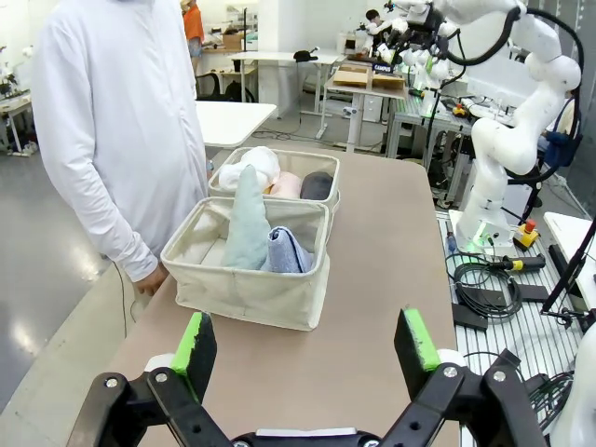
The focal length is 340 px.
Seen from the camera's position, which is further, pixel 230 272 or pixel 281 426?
pixel 230 272

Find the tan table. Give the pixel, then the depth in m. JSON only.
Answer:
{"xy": [372, 280], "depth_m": 0.695}

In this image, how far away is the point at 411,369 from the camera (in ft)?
0.378

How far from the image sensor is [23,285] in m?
1.700

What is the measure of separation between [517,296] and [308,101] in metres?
4.815

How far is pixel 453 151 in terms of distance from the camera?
275.3 cm

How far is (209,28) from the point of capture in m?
4.142

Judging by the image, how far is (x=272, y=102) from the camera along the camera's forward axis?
4.072 m

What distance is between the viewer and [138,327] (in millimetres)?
571

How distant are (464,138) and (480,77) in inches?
19.49

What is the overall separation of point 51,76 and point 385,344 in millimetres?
797

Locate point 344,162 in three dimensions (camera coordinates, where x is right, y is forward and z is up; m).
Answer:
(0.162, 1.139, 0.225)

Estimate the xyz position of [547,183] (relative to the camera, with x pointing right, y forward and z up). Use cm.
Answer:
(284.2, 307.4, 50.1)

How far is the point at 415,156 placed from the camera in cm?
317.8

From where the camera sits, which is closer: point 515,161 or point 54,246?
point 515,161

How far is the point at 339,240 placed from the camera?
0.799 metres

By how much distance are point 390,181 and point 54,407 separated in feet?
5.696

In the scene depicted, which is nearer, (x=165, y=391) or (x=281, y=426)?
(x=165, y=391)
